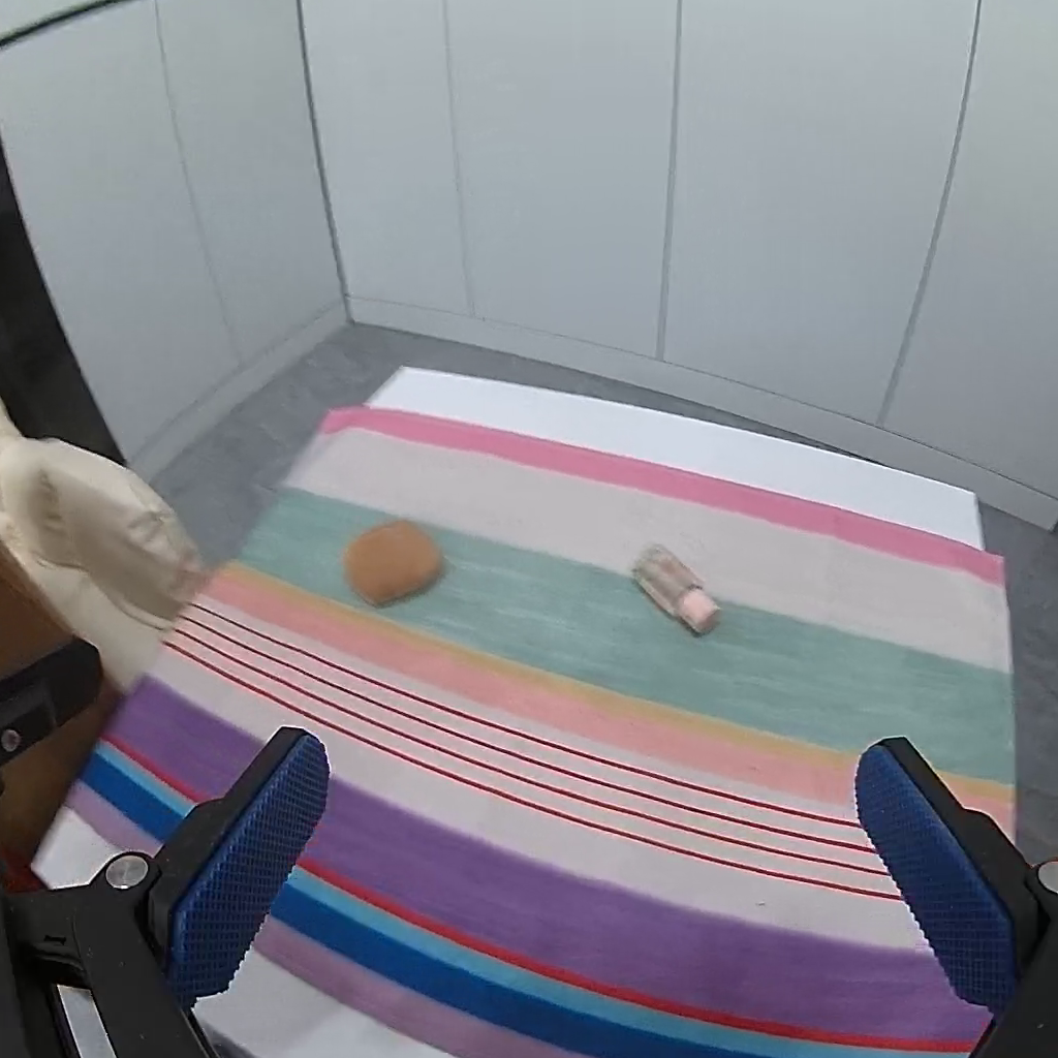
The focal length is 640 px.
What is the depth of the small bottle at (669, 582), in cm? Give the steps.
Actual size ≈ 6.5 cm
Opposite edges: (641, 555), (713, 626)
Apparent size = √((713 - 641)² + (626 - 555)²) = 101 px
Depth = focal length × actual size / apparent size = 640 × 6.5 / 101 = 41.2 cm
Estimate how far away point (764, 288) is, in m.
1.06
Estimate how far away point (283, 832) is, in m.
0.09
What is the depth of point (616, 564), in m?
0.42
